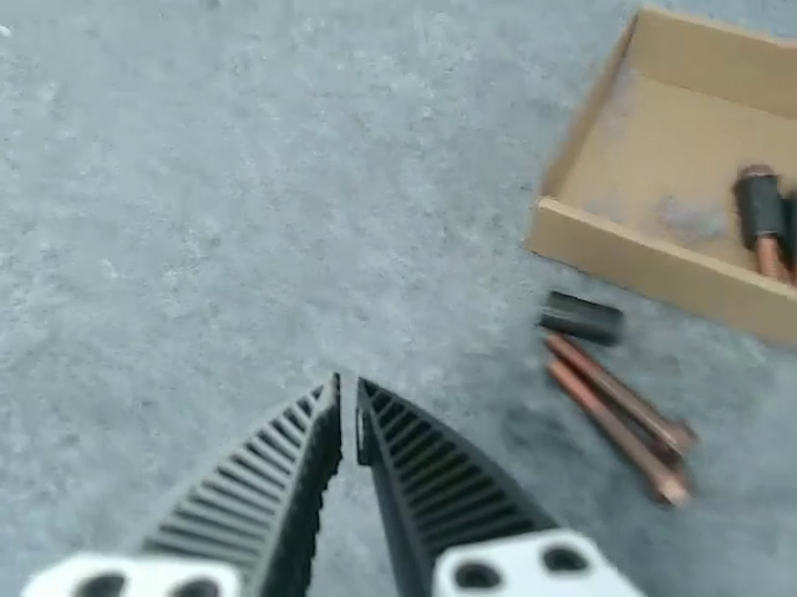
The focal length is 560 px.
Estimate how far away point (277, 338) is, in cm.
26.2
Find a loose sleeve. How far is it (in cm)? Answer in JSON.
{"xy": [582, 319], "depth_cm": 24.0}
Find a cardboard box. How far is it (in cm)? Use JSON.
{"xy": [648, 268], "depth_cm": 23.6}
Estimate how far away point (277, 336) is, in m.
0.263
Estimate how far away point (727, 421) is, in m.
0.225
